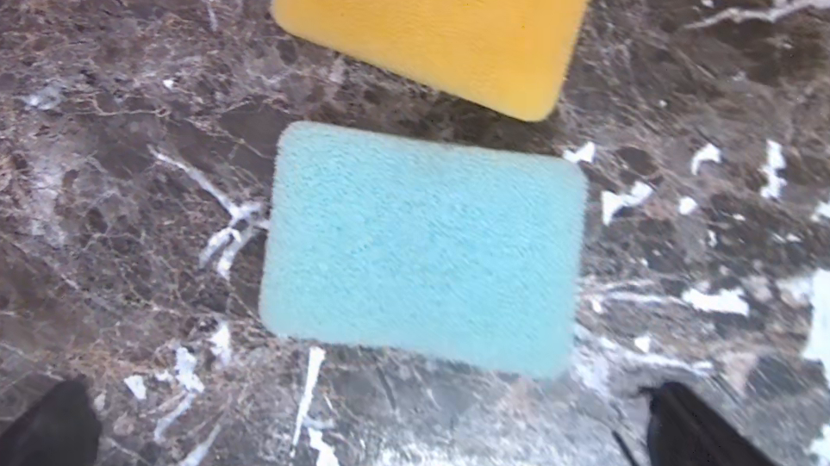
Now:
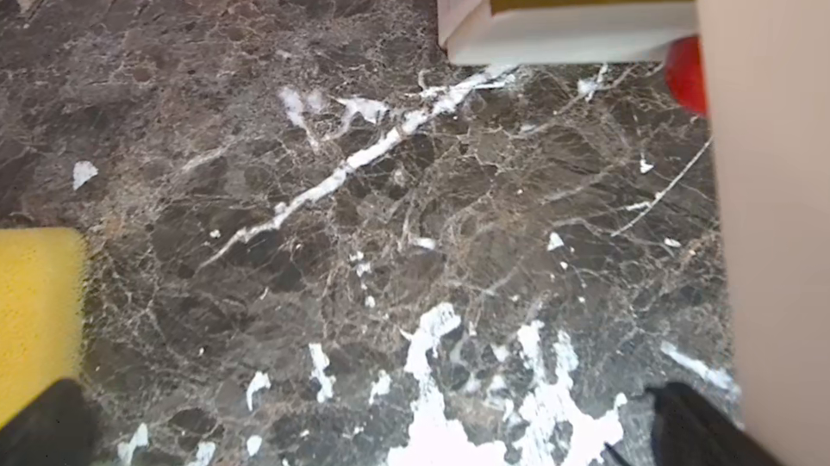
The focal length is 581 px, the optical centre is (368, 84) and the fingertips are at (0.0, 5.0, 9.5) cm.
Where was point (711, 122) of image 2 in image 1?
out of view
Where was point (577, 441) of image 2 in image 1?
out of view
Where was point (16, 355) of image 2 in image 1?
[545, 23]
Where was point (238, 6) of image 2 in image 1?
out of view
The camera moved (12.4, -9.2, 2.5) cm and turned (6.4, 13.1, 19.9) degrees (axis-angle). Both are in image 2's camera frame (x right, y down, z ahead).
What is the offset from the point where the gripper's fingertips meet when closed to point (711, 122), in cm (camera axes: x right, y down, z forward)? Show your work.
In image 1: out of view, so can't triangulate
Depth by eye ≈ 9.2 cm
Right of the camera = (x - centre x) · depth / focal length = (711 - 368) · 9.2 / 581 = 5.4 cm
Down from the camera = (y - centre y) · depth / focal length = (122 - 84) · 9.2 / 581 = 0.6 cm
From the fingertips = (right, down, depth) - fingertips = (5.4, 0.6, 9.2) - (0.0, 5.0, 9.5) = (5.4, -4.4, -0.3) cm
Is that point where the fingertips would close? no
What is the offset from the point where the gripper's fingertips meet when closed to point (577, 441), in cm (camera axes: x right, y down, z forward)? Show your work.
In image 1: out of view, so can't triangulate
Depth by eye ≈ 22.7 cm
Right of the camera ≈ 8.2 cm
Down from the camera ≈ 13.1 cm
From the fingertips = (right, down, depth) - fingertips = (8.2, 13.1, 22.7) - (0.0, 5.0, 9.5) = (8.2, 8.1, 13.2) cm
Is that point where the fingertips would close? no
